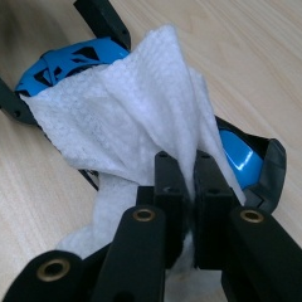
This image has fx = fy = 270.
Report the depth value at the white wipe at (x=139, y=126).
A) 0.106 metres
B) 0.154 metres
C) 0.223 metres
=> A
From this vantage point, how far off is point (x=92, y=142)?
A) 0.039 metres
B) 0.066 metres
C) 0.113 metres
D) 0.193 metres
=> C
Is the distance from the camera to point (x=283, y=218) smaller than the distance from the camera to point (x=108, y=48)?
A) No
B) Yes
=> B
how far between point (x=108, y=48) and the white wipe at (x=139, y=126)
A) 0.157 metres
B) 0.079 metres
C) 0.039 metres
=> B
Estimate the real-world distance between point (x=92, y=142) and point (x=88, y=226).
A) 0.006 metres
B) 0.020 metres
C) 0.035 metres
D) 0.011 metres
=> C
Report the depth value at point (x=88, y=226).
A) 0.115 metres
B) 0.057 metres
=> A
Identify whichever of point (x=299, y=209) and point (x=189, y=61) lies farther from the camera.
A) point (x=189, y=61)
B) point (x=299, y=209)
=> A
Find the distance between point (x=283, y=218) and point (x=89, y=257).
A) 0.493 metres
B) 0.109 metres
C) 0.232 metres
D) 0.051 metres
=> B
